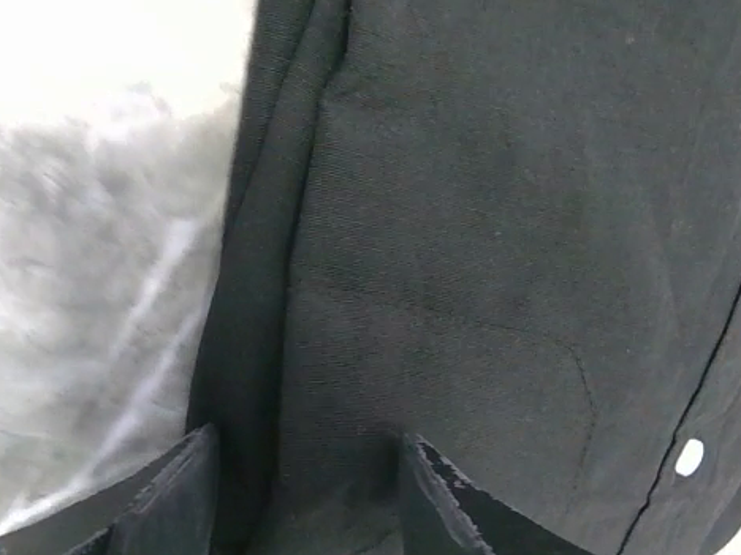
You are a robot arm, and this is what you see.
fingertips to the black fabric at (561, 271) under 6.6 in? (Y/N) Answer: Y.
